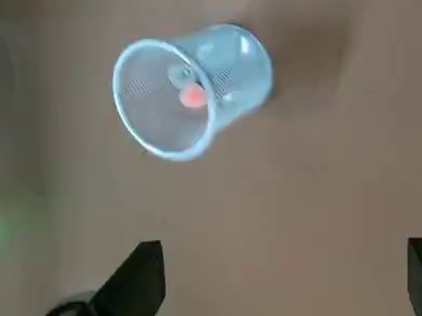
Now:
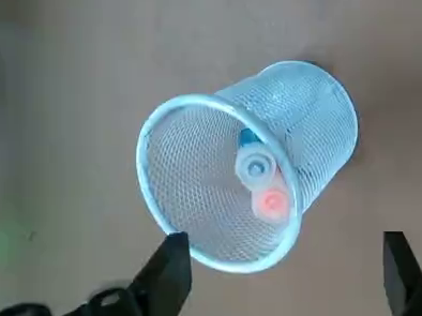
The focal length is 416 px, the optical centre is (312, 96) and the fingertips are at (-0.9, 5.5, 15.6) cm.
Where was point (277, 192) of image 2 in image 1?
[197, 90]
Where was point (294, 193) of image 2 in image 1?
[208, 93]
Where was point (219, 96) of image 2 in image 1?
[162, 39]
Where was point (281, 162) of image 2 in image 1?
[199, 74]
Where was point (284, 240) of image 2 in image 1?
[206, 131]
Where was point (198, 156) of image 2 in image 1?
[154, 84]
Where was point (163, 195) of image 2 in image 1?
[133, 114]
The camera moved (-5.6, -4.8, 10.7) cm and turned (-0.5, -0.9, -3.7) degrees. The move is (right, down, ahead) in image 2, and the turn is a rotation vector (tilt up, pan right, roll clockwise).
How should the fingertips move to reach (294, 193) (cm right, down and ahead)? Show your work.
Match in image 1: (208, 93)
Lens distortion: small
Without the rotation = (208, 93) rotated by (0.5, 0.9, 3.7) degrees = (215, 83)
Parallax in y = 83 - 193 = -110 px
Pixels from centre = 83 - 96 = -13 px
Depth = (focal length * move down - pixels from centre * move ahead) / parallax = (416 * (-4.8) - (-13) * 10.7) / (-110) = (-1996.8 - (-139.1)) / (-110) = -1857.7 / (-110) = 16.9 cm
Right of the camera = (x - centre x) * depth / focal length = (294 - 312) * 16.9 / 416 = -0.7 cm
Down from the camera = (y - centre y) * depth / focal length = (193 - 96) * 16.9 / 416 = 3.9 cm
From the fingertips = (right, down, depth) - fingertips = (-0.7, 3.9, 16.9) - (-0.9, 5.5, 15.6) = (0.2, -1.6, 1.3) cm
Is that point where the fingertips would close? no
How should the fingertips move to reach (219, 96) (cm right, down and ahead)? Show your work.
Match in image 1: (162, 39)
Lens distortion: small
Without the rotation = (162, 39) rotated by (0.5, 0.9, 3.7) degrees = (173, 26)
Parallax in y = 26 - 96 = -70 px
Pixels from centre = 26 - 96 = -70 px
Depth = (focal length * move down - pixels from centre * move ahead) / parallax = (416 * (-4.8) - (-70) * 10.7) / (-70) = (-1996.8 - (-749)) / (-70) = -1247.8 / (-70) = 17.8 cm
Right of the camera = (x - centre x) * depth / focal length = (219 - 312) * 17.8 / 416 = -4.0 cm
Down from the camera = (y - centre y) * depth / focal length = (96 - 96) * 17.8 / 416 = 0.0 cm
From the fingertips = (right, down, depth) - fingertips = (-4.0, 0.0, 17.8) - (-0.9, 5.5, 15.6) = (-3.1, -5.5, 2.2) cm
Is that point where the fingertips would close? no
